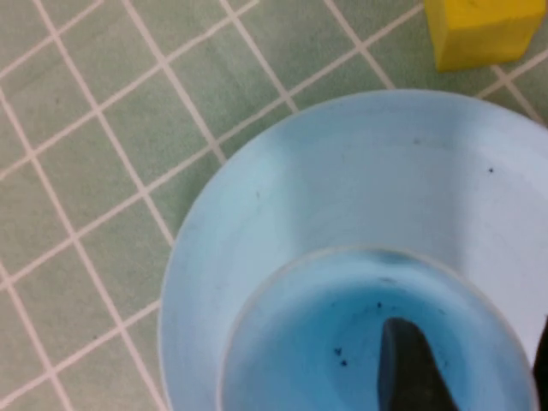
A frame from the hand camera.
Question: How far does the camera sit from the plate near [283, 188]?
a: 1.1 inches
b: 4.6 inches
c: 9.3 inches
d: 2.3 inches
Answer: c

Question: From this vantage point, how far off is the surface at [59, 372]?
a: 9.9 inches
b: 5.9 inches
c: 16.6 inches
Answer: a

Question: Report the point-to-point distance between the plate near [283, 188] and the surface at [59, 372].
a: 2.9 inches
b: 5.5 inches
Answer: b

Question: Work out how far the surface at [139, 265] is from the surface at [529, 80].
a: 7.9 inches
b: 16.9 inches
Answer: a

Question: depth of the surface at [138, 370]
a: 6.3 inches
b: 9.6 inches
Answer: b

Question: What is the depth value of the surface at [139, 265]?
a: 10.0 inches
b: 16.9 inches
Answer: a

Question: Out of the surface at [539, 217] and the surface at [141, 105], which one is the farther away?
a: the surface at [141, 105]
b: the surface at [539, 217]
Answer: a

